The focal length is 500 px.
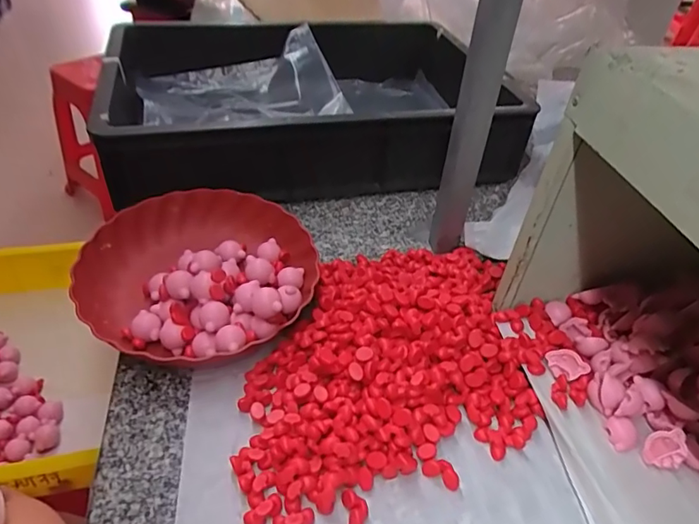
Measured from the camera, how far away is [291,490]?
1.297 feet

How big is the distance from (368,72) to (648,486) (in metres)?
0.860

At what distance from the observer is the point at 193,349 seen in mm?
486

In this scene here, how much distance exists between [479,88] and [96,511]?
50.2cm

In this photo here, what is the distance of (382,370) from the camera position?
45.5 cm

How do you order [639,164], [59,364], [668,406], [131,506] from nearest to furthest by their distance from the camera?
[639,164]
[131,506]
[668,406]
[59,364]

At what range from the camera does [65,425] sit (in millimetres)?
709

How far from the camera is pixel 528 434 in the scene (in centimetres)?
45.8

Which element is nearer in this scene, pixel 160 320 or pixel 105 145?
pixel 160 320

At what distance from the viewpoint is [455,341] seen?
0.489m

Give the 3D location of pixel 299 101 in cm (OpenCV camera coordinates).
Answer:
(-9.1, -29.4, 92.3)

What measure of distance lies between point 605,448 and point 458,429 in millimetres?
123

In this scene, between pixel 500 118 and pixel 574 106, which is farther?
pixel 500 118

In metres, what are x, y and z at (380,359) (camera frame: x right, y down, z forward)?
(0.029, 0.091, 0.469)

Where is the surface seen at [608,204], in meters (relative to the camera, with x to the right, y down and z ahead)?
(0.239, -0.053, 0.464)

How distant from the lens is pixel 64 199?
84.69 inches

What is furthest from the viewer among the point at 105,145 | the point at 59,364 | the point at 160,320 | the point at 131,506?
the point at 59,364

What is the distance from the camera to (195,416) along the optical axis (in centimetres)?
45.7

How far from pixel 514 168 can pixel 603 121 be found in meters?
0.399

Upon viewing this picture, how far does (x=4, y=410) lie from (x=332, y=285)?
0.500m

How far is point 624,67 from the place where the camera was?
35.2cm

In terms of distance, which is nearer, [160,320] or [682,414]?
[682,414]

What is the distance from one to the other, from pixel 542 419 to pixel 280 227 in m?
0.357
